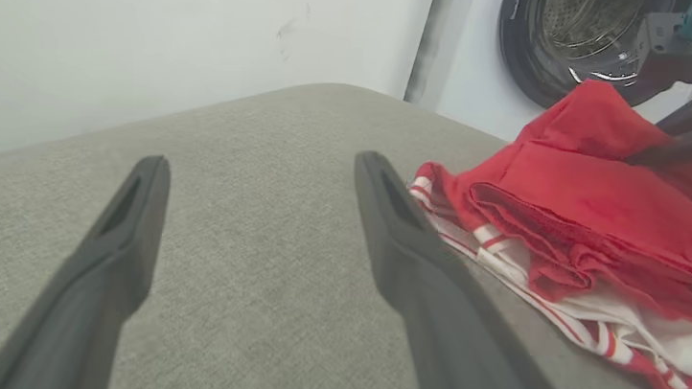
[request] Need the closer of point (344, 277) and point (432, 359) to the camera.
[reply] point (432, 359)
